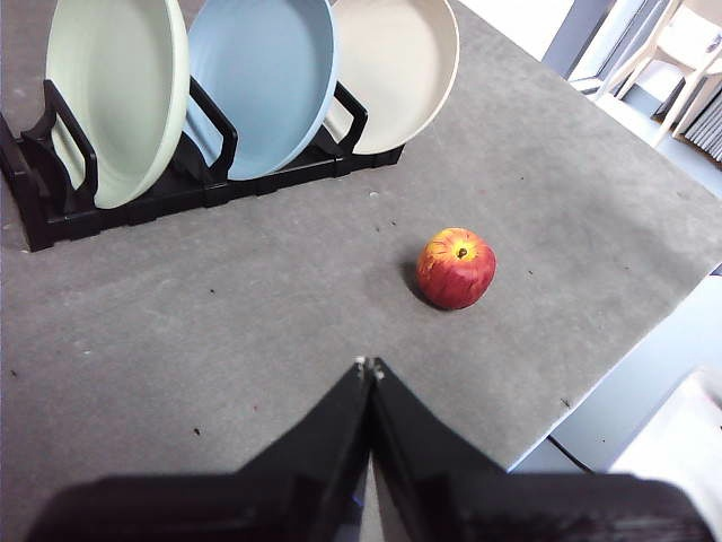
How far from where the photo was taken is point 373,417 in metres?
0.110

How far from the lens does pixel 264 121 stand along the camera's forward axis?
0.506 metres

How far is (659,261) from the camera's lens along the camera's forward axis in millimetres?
685

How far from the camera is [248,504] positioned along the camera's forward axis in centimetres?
5.4

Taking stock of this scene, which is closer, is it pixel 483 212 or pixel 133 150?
pixel 133 150

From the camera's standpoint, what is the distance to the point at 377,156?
603 millimetres

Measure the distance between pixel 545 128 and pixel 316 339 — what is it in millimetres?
606

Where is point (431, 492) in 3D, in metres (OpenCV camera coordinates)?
(0.008, 0.028, 0.065)

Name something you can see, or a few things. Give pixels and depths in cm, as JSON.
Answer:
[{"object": "green plate", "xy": [119, 93], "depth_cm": 42.8}, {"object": "apple", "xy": [457, 268], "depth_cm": 45.8}, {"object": "rack", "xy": [68, 208], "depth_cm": 41.1}]

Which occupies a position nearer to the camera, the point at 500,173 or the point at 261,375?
the point at 261,375

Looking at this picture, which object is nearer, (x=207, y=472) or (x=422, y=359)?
(x=207, y=472)

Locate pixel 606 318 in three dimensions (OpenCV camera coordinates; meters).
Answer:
(0.264, 0.053, 0.573)

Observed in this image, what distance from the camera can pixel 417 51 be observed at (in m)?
0.582

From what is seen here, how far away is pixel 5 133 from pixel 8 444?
0.228m

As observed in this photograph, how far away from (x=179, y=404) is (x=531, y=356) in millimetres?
322

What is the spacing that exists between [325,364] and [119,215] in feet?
0.708

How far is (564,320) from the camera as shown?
1.805 feet

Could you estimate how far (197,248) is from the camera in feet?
1.491
